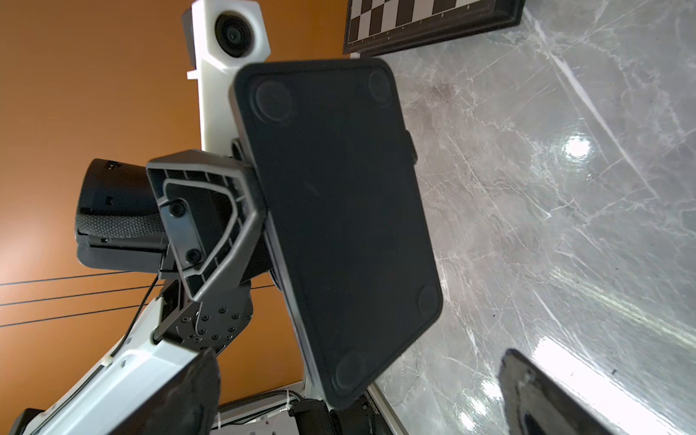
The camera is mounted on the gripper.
Measured from the camera, point [691, 293] is 178 mm away.
Measured from the camera, point [226, 398] is 806 mm away.
Measured from the camera, point [54, 196] is 512 mm away.
